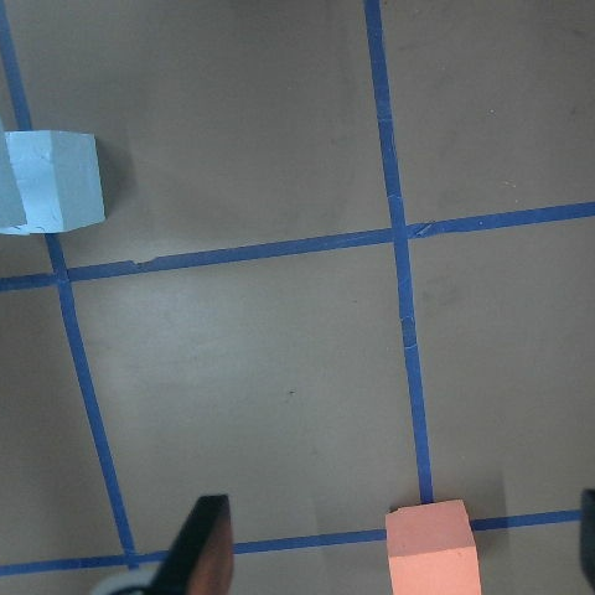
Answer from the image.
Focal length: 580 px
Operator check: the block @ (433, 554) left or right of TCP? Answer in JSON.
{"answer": "right"}
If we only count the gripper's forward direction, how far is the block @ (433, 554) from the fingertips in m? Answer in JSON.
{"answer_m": 0.219}
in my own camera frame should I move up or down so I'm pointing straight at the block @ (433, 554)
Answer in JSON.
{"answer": "down"}
